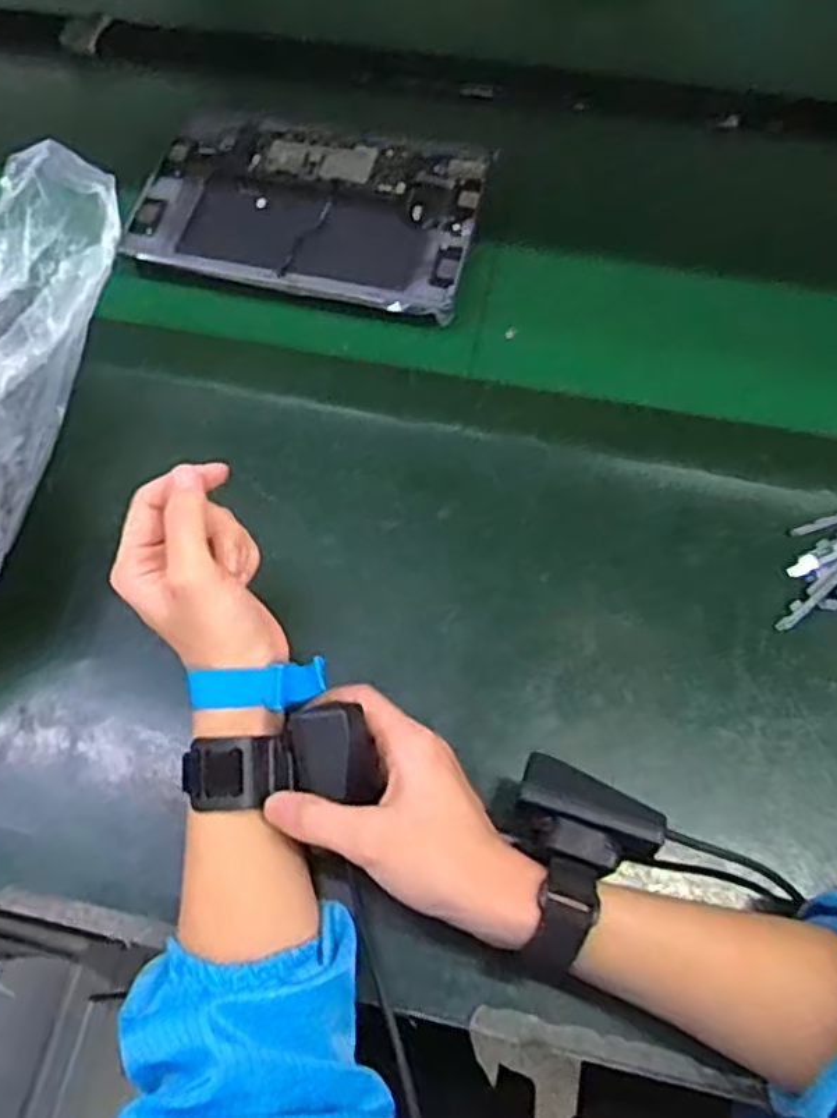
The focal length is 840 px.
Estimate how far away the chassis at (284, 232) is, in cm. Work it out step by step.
Endpoints: (147, 180), (472, 243)
Physical size ≈ 25.4 cm
Apparent size = √((472 − 147)² + (243 − 180)²) = 331 px
Depth = focal length × physical size ÷ apparent size = 840 × 25.4 ÷ 331 = 64.5 cm
